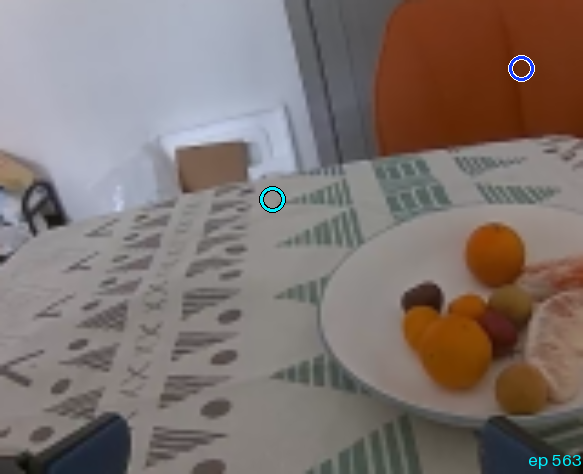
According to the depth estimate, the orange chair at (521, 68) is 78.3cm from the camera.
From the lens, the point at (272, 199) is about 56.3cm away.
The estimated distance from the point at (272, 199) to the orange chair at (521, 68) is 49.6cm.
